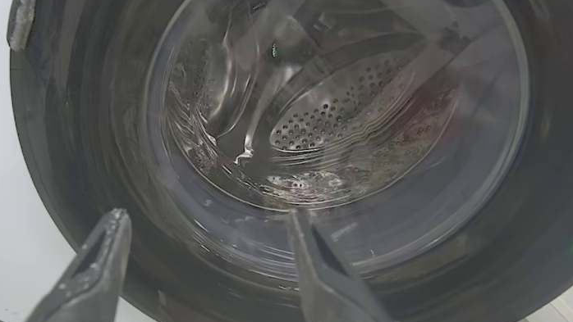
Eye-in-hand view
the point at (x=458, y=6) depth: 32.0 cm
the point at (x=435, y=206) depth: 39.5 cm
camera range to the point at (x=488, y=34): 32.4 cm
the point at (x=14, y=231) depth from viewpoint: 38.9 cm
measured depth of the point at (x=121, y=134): 33.8 cm
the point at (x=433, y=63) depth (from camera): 35.7 cm
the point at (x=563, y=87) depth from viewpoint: 31.9 cm
